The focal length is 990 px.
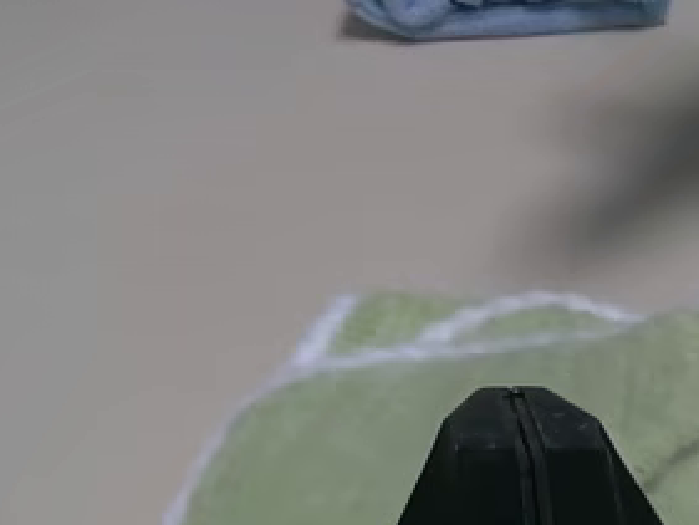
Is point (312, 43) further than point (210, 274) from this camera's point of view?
Yes

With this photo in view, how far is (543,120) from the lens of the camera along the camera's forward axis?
0.394m

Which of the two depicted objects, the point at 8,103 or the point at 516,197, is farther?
the point at 8,103

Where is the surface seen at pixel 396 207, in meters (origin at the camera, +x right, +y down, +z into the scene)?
(0.018, -0.019, 0.360)

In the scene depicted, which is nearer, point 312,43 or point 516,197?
point 516,197

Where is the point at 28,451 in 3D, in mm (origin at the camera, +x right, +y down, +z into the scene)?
(-94, 56, 291)

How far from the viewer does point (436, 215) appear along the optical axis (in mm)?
353

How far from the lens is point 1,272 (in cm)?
37.2

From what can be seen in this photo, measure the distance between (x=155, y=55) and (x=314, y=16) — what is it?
8.3 centimetres

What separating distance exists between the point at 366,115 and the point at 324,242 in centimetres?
9.0

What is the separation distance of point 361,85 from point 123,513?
0.789ft

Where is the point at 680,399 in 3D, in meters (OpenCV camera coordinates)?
(0.074, 0.031, 0.215)

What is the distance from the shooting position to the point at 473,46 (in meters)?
0.458

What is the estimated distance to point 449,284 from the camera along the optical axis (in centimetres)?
31.9

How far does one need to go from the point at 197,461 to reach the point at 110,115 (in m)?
0.234

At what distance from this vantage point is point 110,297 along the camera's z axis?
346 millimetres

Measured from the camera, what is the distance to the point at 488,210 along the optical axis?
349mm

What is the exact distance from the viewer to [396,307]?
0.941 ft

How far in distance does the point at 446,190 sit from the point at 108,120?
0.580ft

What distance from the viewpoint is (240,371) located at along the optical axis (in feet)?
0.990
